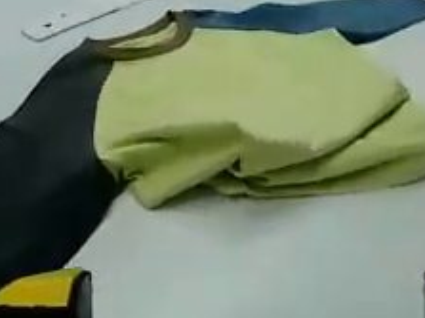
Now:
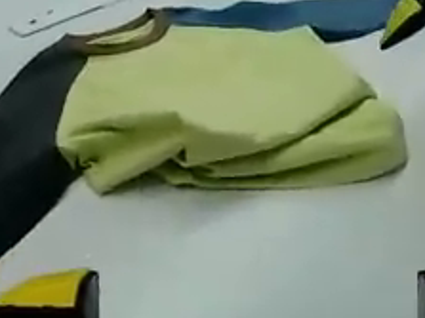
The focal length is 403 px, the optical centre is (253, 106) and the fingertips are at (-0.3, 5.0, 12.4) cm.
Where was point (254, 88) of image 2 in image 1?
[295, 93]
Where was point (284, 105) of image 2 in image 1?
[330, 111]
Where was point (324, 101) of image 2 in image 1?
[368, 105]
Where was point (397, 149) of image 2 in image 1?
out of view
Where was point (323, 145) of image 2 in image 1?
[370, 150]
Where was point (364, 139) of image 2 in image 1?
[408, 143]
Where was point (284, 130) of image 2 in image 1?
[335, 136]
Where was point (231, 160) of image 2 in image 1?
[285, 168]
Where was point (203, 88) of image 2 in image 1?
[238, 94]
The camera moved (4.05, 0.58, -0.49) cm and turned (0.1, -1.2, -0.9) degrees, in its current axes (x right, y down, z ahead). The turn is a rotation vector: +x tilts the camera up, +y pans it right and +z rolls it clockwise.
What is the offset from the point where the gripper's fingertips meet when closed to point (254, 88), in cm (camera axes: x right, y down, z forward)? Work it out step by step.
Same point in image 1: (295, 93)
Lens distortion: small
Corrected for the turn = (295, 93) rotated by (-0.1, 1.2, 0.9) degrees = (304, 94)
Disparity in x = 304 - 254 = 50 px
Pixels from centre = 304 - 253 = 51 px
Depth = (focal length · move right - pixels from centre · move ahead) / disparity = (403 · 4.05 - 51 · (-0.49)) / 50 = (1632.15 - (-24.99)) / 50 = 1657.14 / 50 = 33.1 cm
Right of the camera = (x - centre x) · depth / focal length = (254 - 253) · 33.1 / 403 = 0.1 cm
Down from the camera = (y - centre y) · depth / focal length = (88 - 106) · 33.1 / 403 = -1.5 cm
Offset = (right, down, depth) - fingertips = (0.1, -1.5, 33.1) - (-0.3, 5.0, 12.4) = (0.4, -6.5, 20.7) cm
Between the fingers? no
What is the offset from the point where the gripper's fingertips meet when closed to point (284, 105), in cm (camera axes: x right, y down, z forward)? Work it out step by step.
Same point in image 1: (330, 111)
Lens distortion: small
Corrected for the turn = (330, 111) rotated by (-0.1, 1.2, 0.9) degrees = (339, 113)
Disparity in x = 339 - 284 = 55 px
Pixels from centre = 339 - 253 = 86 px
Depth = (focal length · move right - pixels from centre · move ahead) / disparity = (403 · 4.05 - 86 · (-0.49)) / 55 = (1632.15 - (-42.14)) / 55 = 1674.29 / 55 = 30.4 cm
Right of the camera = (x - centre x) · depth / focal length = (284 - 253) · 30.4 / 403 = 2.3 cm
Down from the camera = (y - centre y) · depth / focal length = (105 - 106) · 30.4 / 403 = -0.1 cm
Offset = (right, down, depth) - fingertips = (2.3, -0.1, 30.4) - (-0.3, 5.0, 12.4) = (2.6, -5.1, 18.0) cm
Between the fingers? no
